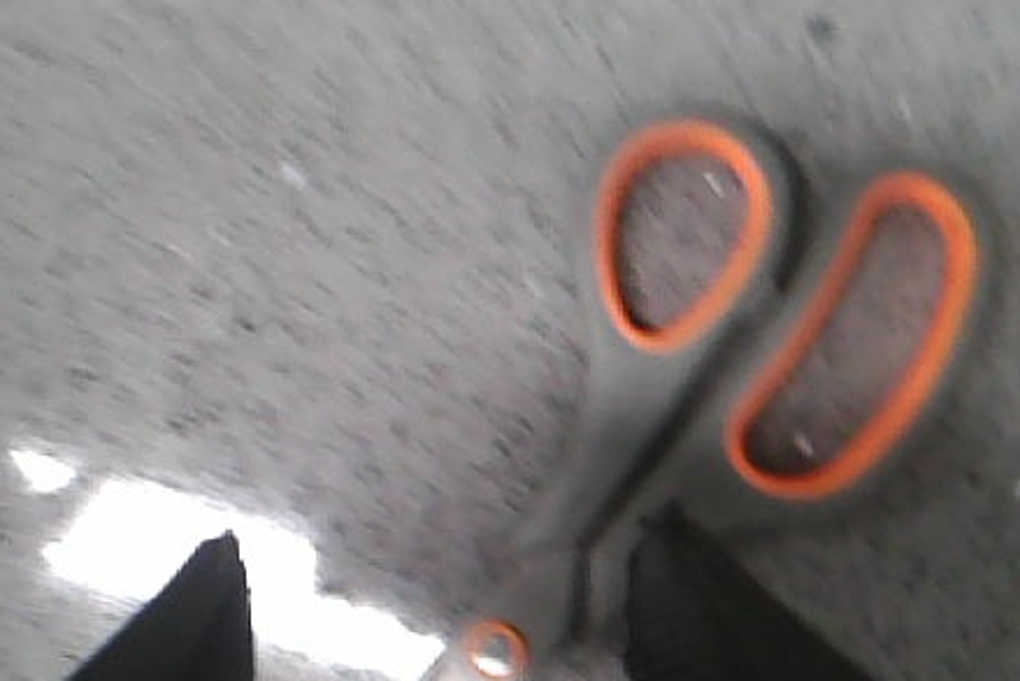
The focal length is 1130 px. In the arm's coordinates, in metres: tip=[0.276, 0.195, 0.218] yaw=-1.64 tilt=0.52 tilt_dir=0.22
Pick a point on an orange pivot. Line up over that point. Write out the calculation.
Orange pivot: pixel (493, 649)
Going straight down, the gripper lands at: (537, 539)
Gap right in the picture ≈ -0.009 m
Gap up in the picture ≈ -0.019 m
Picture right, in the arm's axes = (cos(yaw), sin(yaw)) = (cos(-1.64), sin(-1.64)) = (-0.069, -0.998)
Picture up, in the arm's axes = (-sin(yaw), cos(yaw)) = (0.998, -0.069)
Move = gap right * picture right + gap up * picture up = -0.009 * (-0.069, -0.998) + (-0.019) * (0.998, -0.069) = (-0.018, 0.010) m
Target = tip + move = (0.276, 0.195) + (-0.018, 0.010) = (0.258, 0.205) m
Length of the move = sqrt((-0.018)^2 + 0.010^2) = 0.021 m
Lined up to begin with (within 0.02 m)? 0.021 >= 0.02, so no
